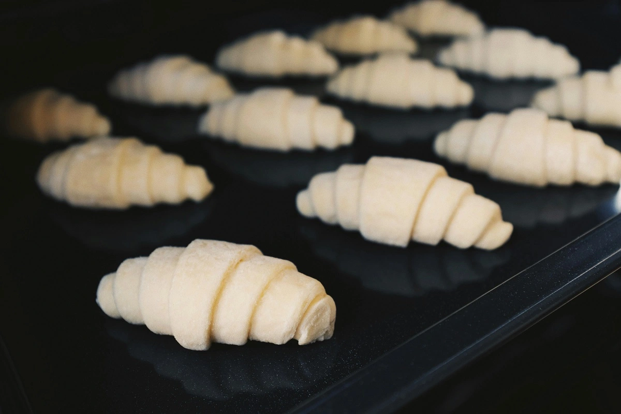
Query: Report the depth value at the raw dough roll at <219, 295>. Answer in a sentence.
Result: It's about 392 mm away.
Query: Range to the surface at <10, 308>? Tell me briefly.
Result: 438 mm.
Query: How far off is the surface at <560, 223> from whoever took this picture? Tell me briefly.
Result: 480 mm.
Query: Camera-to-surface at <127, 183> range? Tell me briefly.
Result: Close to 505 mm.
